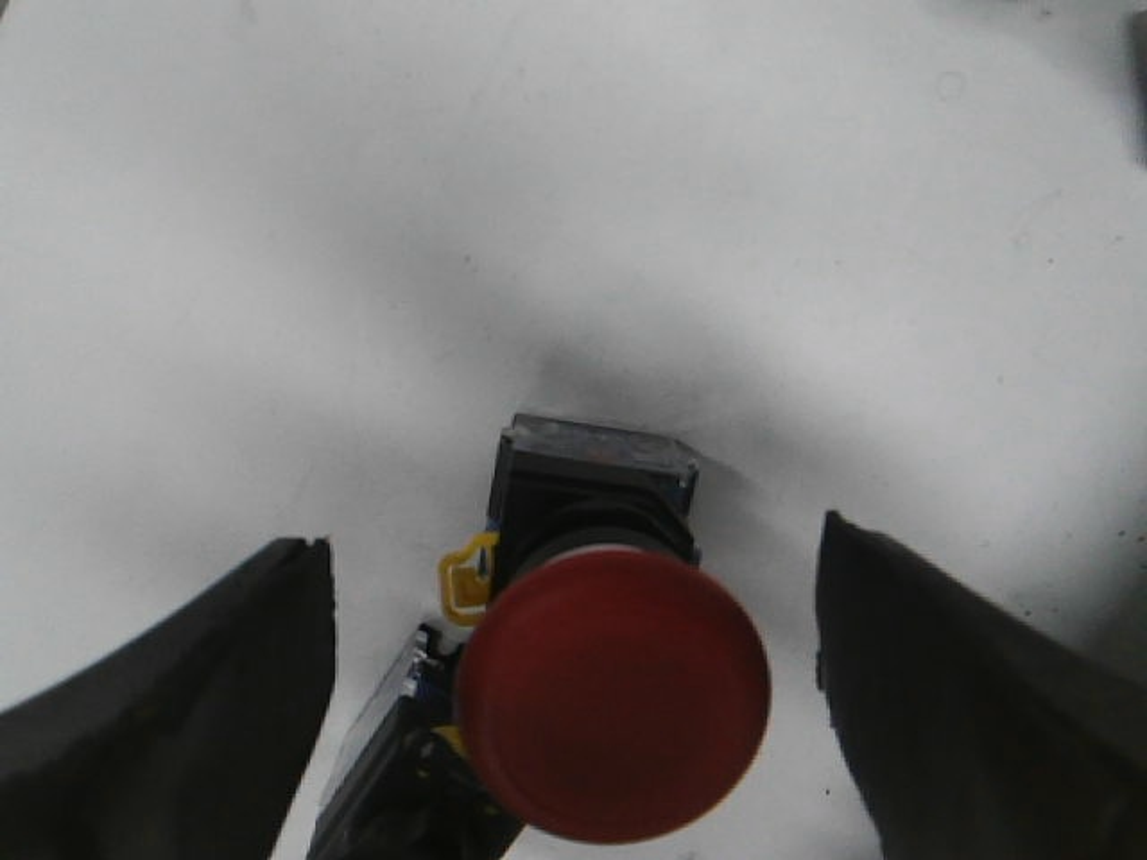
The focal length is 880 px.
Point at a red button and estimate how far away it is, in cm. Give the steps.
Pixel: (615, 670)
Endpoints: (457, 695), (769, 695)
Size in pixels = 769 - 457 = 312 px
Actual size ≈ 3.8 cm
Distance from the camera = focal length × actual size / size in pixels = 880 × 3.8 / 312 = 10.7 cm
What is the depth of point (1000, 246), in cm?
17.2
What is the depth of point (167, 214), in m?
0.163
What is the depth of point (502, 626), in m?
0.104
